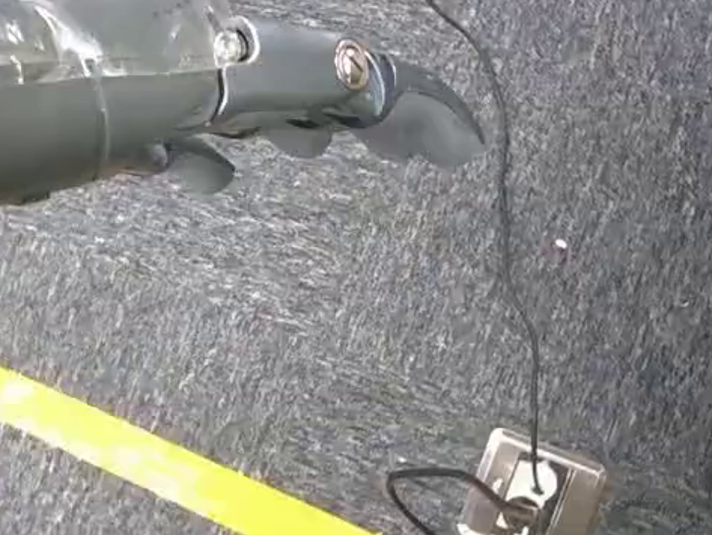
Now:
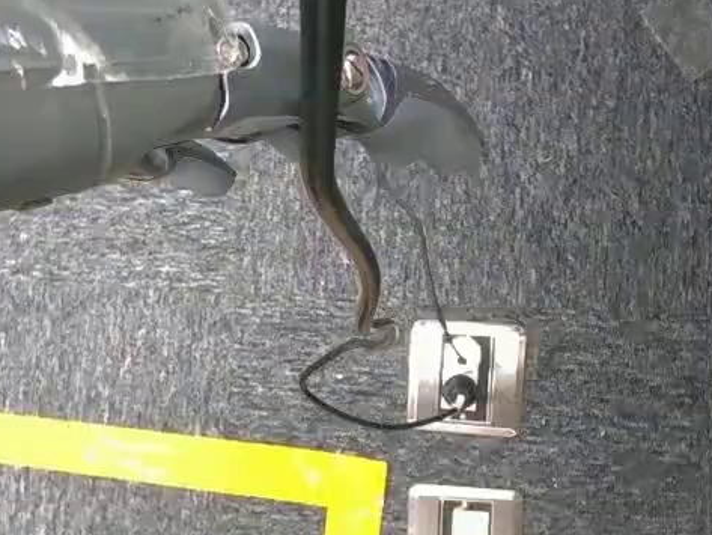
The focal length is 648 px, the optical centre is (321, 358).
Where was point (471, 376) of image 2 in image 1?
[538, 501]
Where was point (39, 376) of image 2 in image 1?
[98, 363]
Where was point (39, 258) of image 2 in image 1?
[130, 245]
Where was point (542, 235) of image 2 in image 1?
[655, 381]
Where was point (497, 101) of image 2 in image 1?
[649, 228]
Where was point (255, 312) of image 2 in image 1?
[334, 368]
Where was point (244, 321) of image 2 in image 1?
[320, 374]
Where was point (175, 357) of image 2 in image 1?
[239, 388]
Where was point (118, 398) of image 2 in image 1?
[170, 410]
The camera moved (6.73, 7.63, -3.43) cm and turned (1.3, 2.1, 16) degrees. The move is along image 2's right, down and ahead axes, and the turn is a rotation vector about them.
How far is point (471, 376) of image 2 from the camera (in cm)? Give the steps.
In image 1: (538, 501)
Lens distortion: small
Without the rotation = (538, 501) rotated by (-1.3, -2.1, -16) degrees = (546, 453)
Shift in y = 453 - 376 = 77 px
Pixels from centre = 453 - 358 = 95 px
Depth = (focal length × move down - pixels from centre × move ahead) / shift = (648 × 7.63 - 95 × (-3.43)) / 77 = (4944.24 - (-325.85)) / 77 = 5270.09 / 77 = 68.4 cm
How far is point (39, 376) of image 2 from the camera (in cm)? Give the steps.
In image 1: (98, 363)
Lens distortion: small
Without the rotation = (98, 363) rotated by (-1.3, -2.1, -16) degrees = (83, 443)
Shift in y = 443 - 376 = 67 px
Pixels from centre = 443 - 358 = 85 px
Depth = (focal length × move down - pixels from centre × move ahead) / shift = (648 × 7.63 - 85 × (-3.43)) / 67 = (4944.24 - (-291.55)) / 67 = 5235.79 / 67 = 78.1 cm
